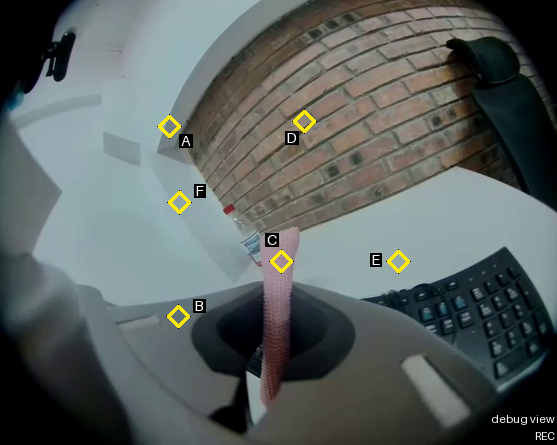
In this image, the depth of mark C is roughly 89 mm.
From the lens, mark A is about 382 mm away.
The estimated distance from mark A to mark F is 331 mm.
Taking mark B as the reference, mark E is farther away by 129 mm.
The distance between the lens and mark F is 494 mm.
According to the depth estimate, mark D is 334 mm from the camera.
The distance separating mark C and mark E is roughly 216 mm.
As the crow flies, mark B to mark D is 463 mm.
